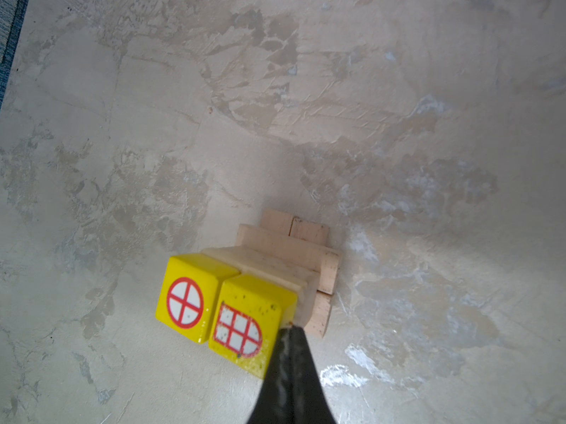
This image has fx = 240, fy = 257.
Estimate the real-world distance between the spot at pixel column 466, row 387 and the spot at pixel column 56, row 199. (Unit: mm) Roughly is fine.

They're about 446 mm apart.

Checking: how far is the spot at pixel column 56, row 199 from my camera right now, in mm? Roughly is fine.

Roughly 311 mm from the viewpoint.

Give the depth of the spot at pixel column 181, row 150 relative to the camera. (Unit: mm) Roughly is fine.

It's roughly 240 mm from the lens.

what is distance between the spot at pixel column 255, row 302 and the spot at pixel column 181, row 150
(Unit: mm) Roughly is fine.

Looks like 191 mm.

Where along the depth axis is the spot at pixel column 482, row 130, counting from the camera, in mm? Roughly is fine.

About 148 mm from the camera.

Now find how far the spot at pixel column 71, row 143 is from the spot at pixel column 364, row 303. (Unit: mm) Roughly is fine.

My estimate is 380 mm.

the depth at the spot at pixel column 466, row 387, in mm? Roughly is fine.

Looks like 143 mm.

